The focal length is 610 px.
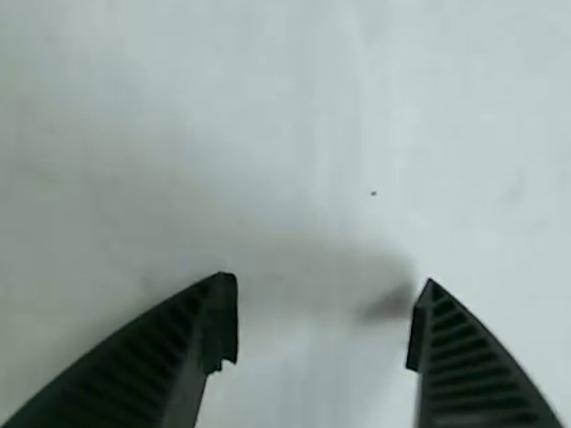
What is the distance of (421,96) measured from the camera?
0.121 metres

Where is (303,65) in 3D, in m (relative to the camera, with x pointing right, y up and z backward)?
(0.003, 0.028, -0.117)

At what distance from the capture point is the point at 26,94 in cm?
11.2

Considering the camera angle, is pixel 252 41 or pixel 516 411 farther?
pixel 252 41

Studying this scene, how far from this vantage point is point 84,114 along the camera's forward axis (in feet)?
0.375

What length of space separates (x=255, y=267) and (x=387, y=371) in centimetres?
3.7

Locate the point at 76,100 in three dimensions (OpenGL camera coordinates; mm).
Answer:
(-39, 21, -114)

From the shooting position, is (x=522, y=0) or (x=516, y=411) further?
(x=522, y=0)

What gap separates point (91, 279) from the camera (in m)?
0.121

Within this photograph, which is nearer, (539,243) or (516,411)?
(516,411)

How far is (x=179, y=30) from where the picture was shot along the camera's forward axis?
4.46 inches

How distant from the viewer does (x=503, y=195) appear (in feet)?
0.417

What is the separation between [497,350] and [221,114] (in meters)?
0.065

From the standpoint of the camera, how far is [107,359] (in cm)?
9.9

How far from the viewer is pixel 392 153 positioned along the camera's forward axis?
0.403 feet

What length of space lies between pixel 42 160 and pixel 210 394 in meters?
0.059

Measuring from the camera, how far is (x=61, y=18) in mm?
110

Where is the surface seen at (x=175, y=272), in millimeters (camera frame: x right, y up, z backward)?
(-22, -12, -123)

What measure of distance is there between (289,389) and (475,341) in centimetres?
4.3

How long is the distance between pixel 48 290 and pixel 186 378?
37 mm

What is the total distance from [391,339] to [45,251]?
2.88 inches
